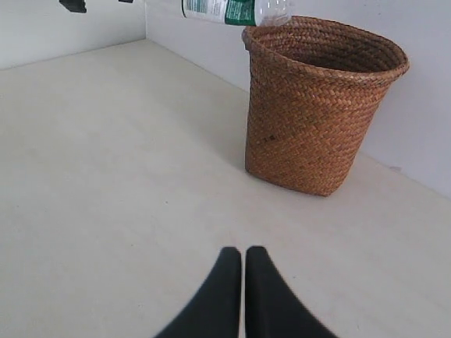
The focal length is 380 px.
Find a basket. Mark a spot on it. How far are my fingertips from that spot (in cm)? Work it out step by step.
Where the fingertips would meet: pixel (247, 273), depth ≈ 12.0 cm
Basket: pixel (312, 117), depth ≈ 55.5 cm
Ahead = object depth - fingertip depth = 55.5 - 12.0 = 43.5 cm
Right of the fingertips ≈ 9.2 cm
Down from the fingertips ≈ -11.0 cm
Total distance = sqrt(ahead^2 + right^2 + down^2) = sqrt(43.5^2 + 9.2^2 + (-11.0)^2) = 45.8 cm
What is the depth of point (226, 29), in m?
0.91
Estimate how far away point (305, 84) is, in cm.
52.5
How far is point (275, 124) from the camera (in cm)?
59.0
